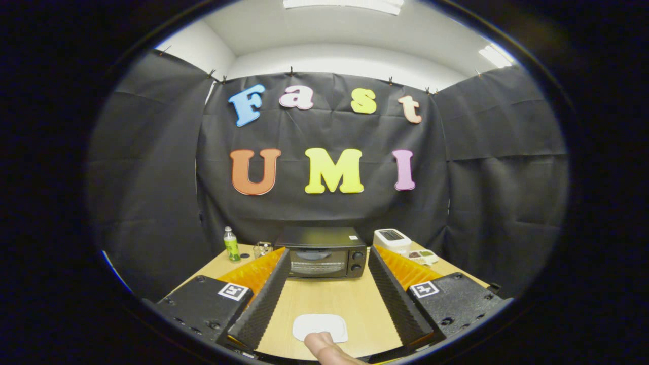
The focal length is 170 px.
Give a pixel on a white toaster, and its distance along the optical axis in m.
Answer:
(392,240), 0.608 m

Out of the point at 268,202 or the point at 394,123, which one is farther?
the point at 394,123

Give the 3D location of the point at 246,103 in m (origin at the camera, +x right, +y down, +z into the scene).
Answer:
(-0.579, -0.697, 0.924)

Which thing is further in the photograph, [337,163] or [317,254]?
[337,163]

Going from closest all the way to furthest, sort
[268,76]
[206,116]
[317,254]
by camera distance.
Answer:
[317,254] < [206,116] < [268,76]

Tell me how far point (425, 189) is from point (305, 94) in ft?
3.728

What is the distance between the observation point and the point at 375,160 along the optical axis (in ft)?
3.287

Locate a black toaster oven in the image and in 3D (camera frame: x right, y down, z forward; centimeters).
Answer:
(322,252), at (-1.9, 23.6, 50.7)

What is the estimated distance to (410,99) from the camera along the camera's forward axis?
1042 millimetres

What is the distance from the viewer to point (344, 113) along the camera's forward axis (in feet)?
3.288

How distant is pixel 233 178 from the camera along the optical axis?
87.5cm

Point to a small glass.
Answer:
(262,248)

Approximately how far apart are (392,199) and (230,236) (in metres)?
0.905

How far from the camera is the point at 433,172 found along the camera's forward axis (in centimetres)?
101.7

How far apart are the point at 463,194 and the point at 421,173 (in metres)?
0.368

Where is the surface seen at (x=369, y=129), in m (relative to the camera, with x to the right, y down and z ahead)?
(0.274, -0.462, 1.021)

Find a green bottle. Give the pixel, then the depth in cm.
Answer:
[231,244], 59.3 cm

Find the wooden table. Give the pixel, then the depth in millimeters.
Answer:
[329,299], 426 millimeters

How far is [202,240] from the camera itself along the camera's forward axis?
761 millimetres

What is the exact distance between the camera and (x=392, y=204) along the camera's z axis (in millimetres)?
968

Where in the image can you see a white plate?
[320, 325]

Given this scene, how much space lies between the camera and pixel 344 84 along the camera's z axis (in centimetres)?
101.0

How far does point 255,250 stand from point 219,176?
1.869 ft
